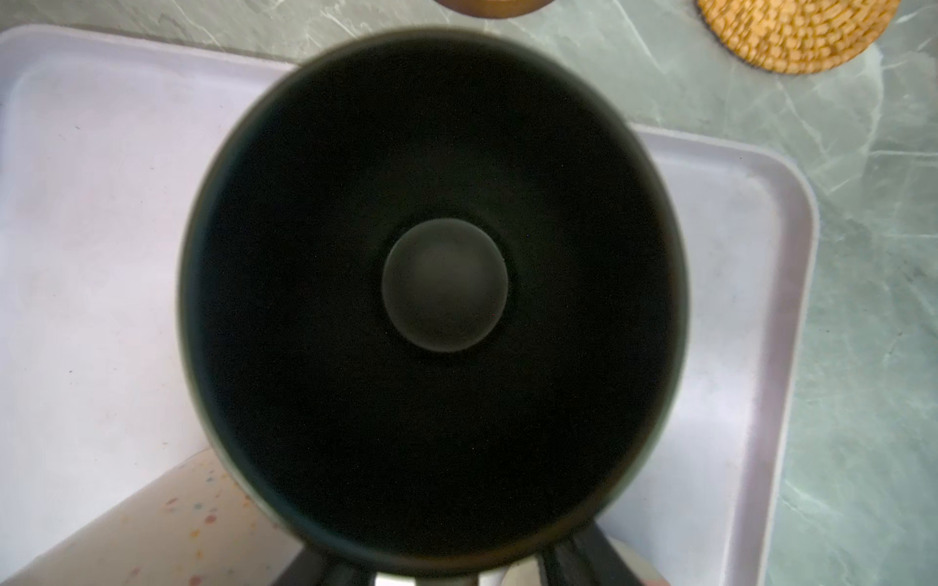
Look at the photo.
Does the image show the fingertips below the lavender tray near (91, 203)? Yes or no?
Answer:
yes
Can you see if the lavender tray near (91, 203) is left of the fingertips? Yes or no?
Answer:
yes
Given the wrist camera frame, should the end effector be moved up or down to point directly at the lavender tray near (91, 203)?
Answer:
up
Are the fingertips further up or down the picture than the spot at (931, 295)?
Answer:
down
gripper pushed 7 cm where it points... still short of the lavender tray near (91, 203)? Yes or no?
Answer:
yes
